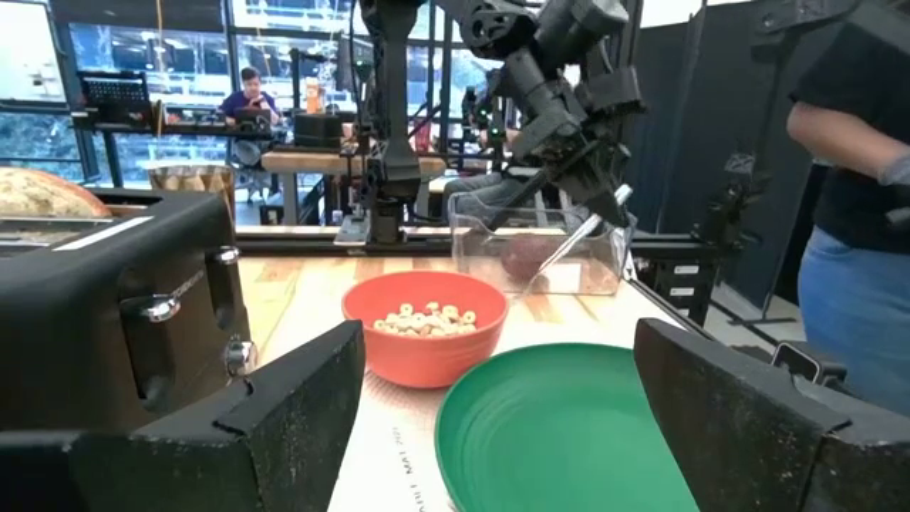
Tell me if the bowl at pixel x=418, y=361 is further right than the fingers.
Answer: nope
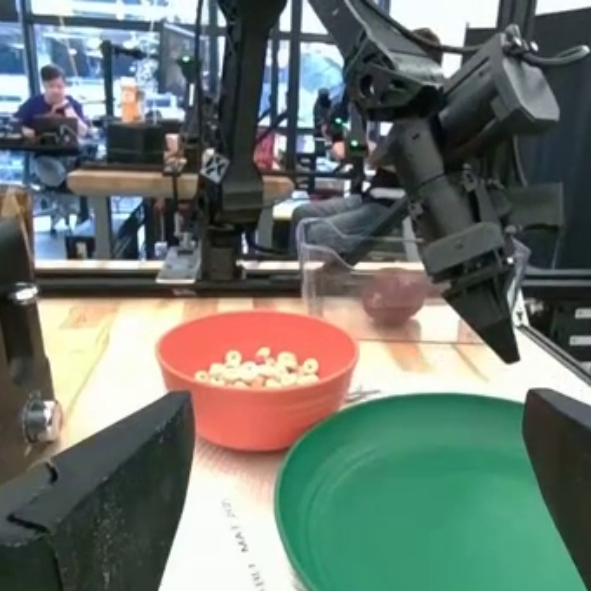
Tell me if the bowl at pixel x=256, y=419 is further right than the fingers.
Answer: nope
